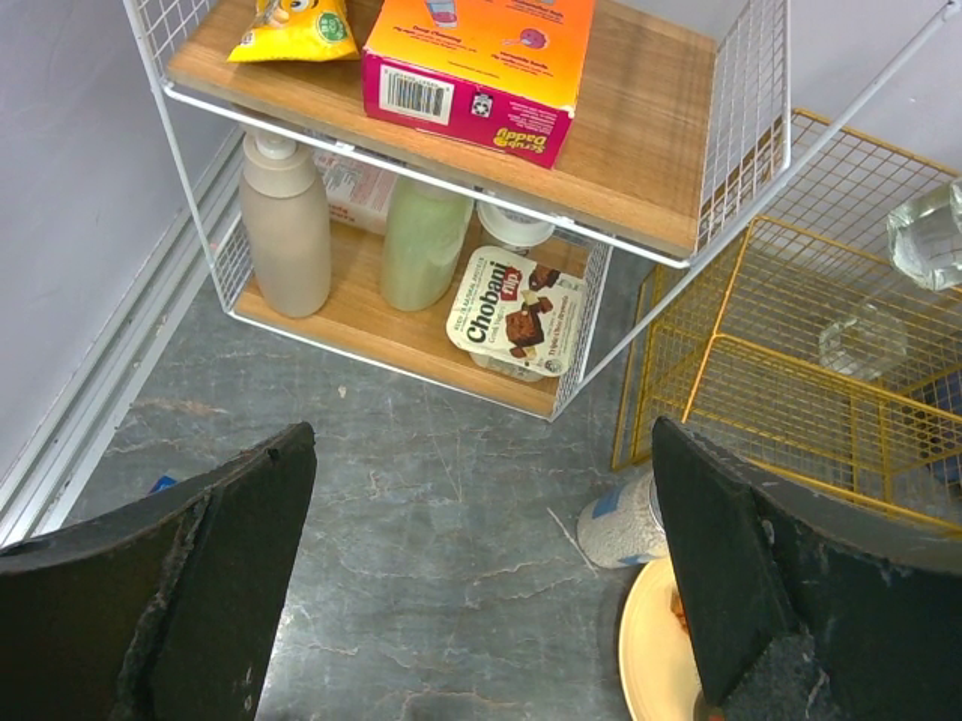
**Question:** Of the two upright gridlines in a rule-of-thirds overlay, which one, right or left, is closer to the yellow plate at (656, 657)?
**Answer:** right

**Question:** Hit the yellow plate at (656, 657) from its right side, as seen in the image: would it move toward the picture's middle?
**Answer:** yes

